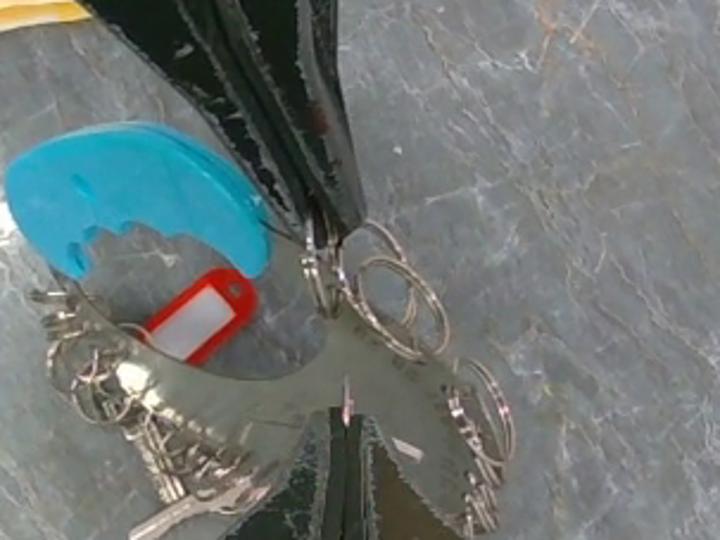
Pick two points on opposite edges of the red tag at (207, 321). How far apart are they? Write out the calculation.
Real size ~ 2.3 cm
Edges: (180, 291), (224, 341)
Size in pixels = sqrt((224 - 180)**2 + (341 - 291)**2) = 67 px
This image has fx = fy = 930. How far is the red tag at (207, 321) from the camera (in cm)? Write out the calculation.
Distance = focal length * real size / size in pixels = 930 * 2.3 / 67 = 31.9 cm
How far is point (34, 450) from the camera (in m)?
0.305
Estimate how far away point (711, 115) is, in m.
0.395
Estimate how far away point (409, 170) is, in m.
0.355
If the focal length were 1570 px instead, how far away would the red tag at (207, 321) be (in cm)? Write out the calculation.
Distance = focal length * real size / size in pixels = 1570 * 2.3 / 67 = 53.9 cm
